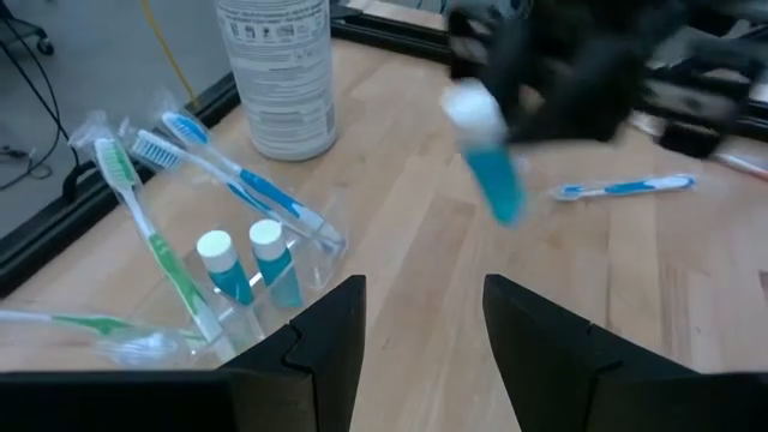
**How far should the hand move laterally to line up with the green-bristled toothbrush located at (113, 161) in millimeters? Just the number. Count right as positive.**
-172

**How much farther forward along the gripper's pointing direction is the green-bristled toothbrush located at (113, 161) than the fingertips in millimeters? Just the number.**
127

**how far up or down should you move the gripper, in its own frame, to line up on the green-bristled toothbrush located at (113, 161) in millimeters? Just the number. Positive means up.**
+10

